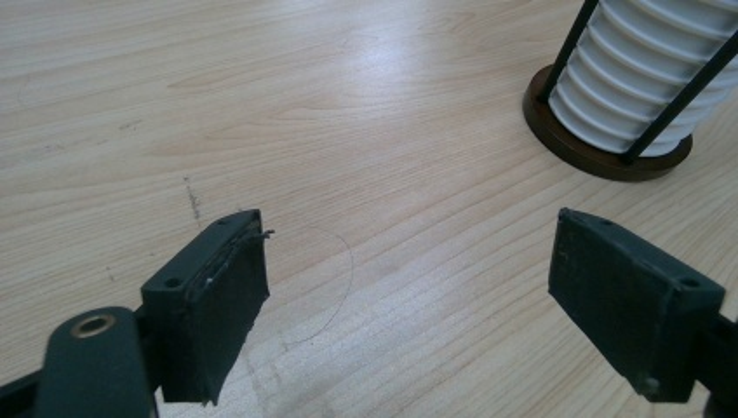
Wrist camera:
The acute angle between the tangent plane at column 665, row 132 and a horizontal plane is 87 deg.
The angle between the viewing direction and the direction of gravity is 35 deg.
